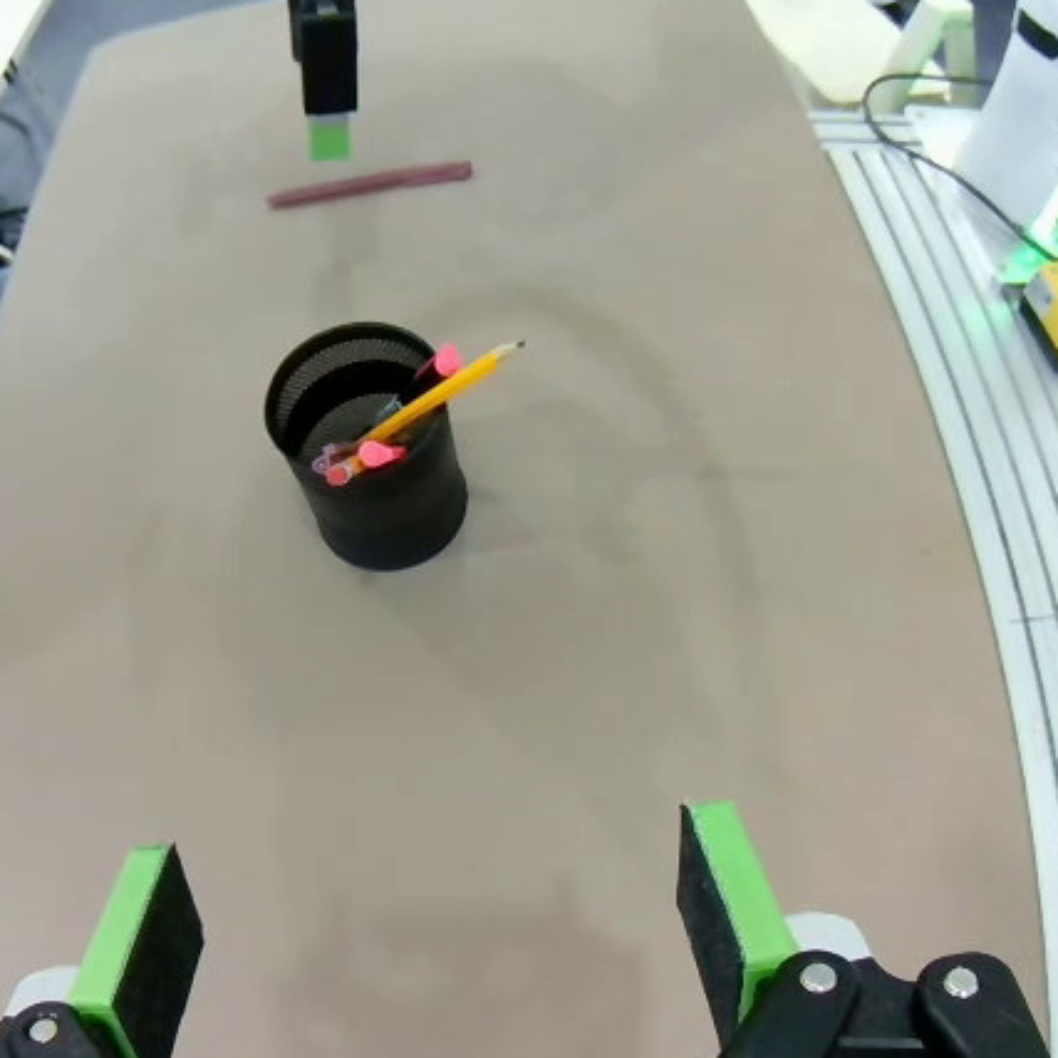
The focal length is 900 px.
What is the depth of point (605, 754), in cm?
41.4
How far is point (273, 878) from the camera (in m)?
0.413
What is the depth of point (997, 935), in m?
0.350
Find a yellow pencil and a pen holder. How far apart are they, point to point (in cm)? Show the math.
Yellow pencil: pixel (392, 427), depth ≈ 36.2 cm
Pen holder: pixel (392, 516), depth ≈ 41.6 cm
Difference across the image ≈ 3.2 cm
Depth difference = 41.6 − 36.2 = 5.4 cm
Distance = √(difference across the image² + depth difference²) = √(3.2² + 5.4²) = 6.3 cm
